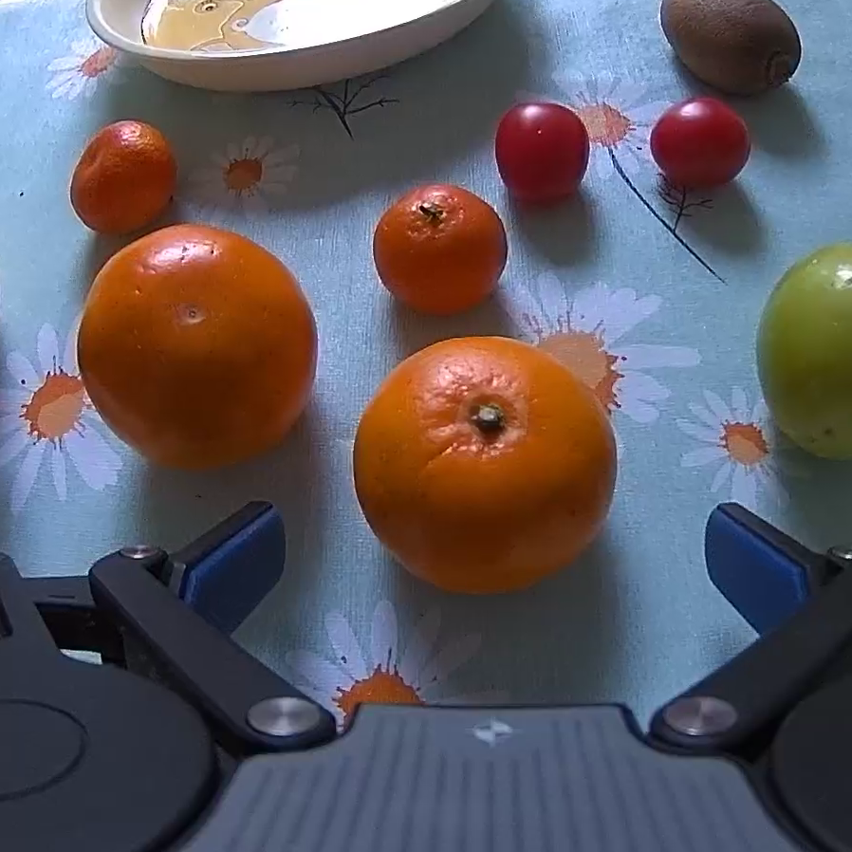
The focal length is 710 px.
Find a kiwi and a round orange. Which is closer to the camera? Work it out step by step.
Kiwi: at (719, 23), depth ≈ 23.9 cm
Round orange: at (440, 246), depth ≈ 18.2 cm
Depths: 18.2 < 23.9
Closer to the camera: round orange
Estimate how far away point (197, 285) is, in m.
0.15
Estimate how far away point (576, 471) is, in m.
0.14
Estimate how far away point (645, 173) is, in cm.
23.2
